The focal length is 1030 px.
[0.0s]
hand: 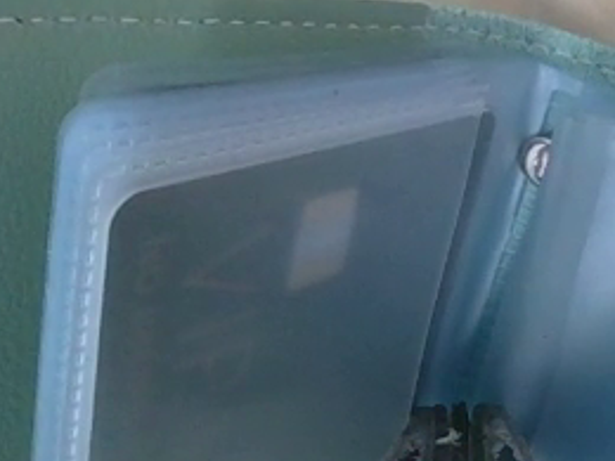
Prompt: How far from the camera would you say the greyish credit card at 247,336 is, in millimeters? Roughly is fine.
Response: I'd estimate 114 millimetres.

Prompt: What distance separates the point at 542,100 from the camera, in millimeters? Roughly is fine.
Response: The camera is 131 millimetres from the point at 542,100.

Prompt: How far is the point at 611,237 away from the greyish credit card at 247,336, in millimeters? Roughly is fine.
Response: Looks like 47 millimetres.

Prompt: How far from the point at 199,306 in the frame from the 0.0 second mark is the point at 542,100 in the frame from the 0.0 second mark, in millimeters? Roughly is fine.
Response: About 53 millimetres.

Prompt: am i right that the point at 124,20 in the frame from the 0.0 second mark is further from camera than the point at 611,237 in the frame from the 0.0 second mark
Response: no

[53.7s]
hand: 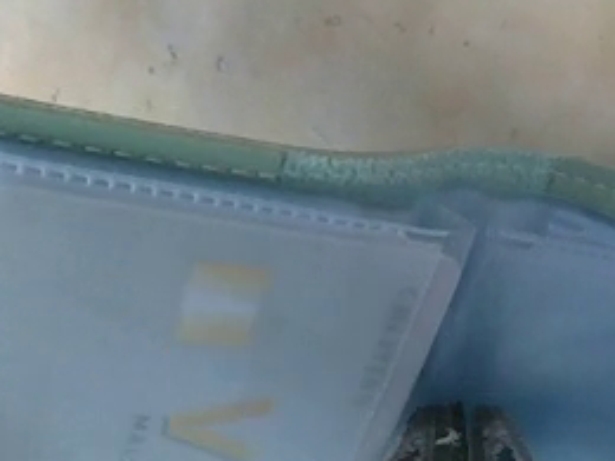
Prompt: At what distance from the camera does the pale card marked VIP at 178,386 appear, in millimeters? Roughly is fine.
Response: It's 126 millimetres away.

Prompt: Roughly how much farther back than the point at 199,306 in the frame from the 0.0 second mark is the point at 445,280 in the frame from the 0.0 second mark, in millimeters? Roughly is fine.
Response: About 29 millimetres further away.

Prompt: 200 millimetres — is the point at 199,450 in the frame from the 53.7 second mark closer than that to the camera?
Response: yes

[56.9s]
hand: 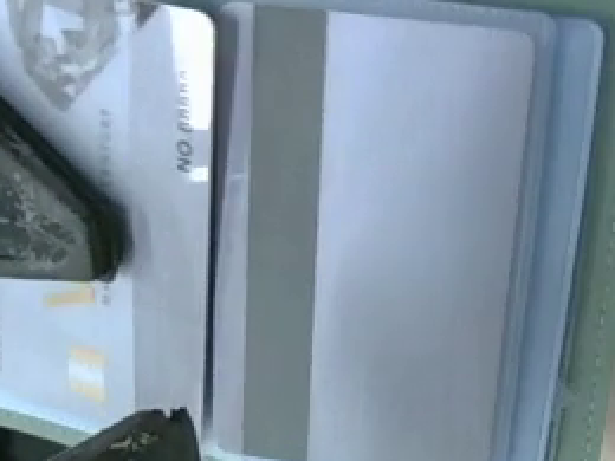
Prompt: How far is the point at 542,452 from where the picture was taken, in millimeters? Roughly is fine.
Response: Maybe 176 millimetres.

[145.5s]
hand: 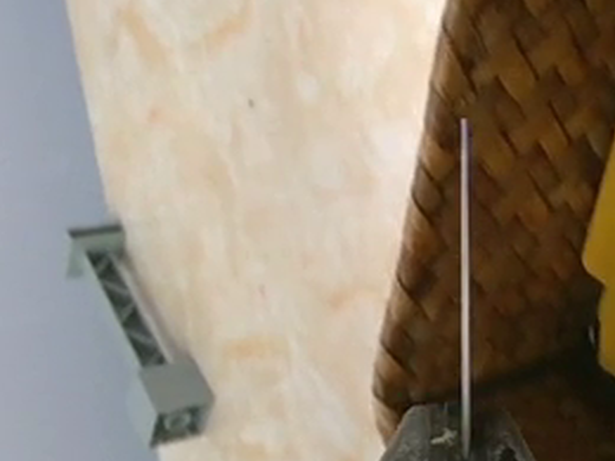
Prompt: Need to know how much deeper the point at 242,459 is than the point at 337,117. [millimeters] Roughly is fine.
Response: It's 126 millimetres deeper.

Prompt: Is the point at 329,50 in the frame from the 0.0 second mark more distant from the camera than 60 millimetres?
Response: yes

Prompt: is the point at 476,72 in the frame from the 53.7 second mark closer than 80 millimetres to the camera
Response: no

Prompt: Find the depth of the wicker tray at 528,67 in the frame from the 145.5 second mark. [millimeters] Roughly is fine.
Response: It's 222 millimetres away.

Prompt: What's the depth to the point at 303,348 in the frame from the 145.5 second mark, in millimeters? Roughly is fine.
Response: It's roughly 444 millimetres from the lens.

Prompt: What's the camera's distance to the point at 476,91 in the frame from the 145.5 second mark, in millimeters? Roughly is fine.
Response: The depth is 217 millimetres.

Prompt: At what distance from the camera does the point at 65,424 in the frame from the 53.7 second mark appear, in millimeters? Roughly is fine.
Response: Somewhere near 126 millimetres.

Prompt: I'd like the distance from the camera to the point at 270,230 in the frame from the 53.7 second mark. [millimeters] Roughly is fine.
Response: Around 120 millimetres.

